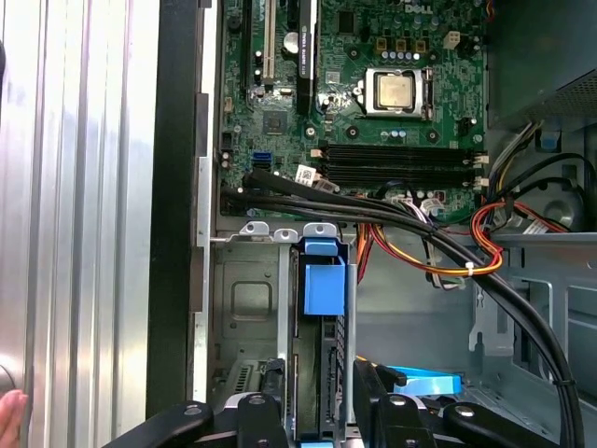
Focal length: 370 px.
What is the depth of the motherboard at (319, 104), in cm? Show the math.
True span ~ 24.8 cm
Endpoints: (222, 100), (484, 111)
Span in the image = sqrt((484 - 222)**2 + (111 - 100)**2) = 262 px
Depth = focal length * true span / span in the image = 370 * 24.8 / 262 = 35.0 cm
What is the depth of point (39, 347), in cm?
33.7
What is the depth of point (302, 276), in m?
0.198
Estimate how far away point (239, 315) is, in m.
0.344
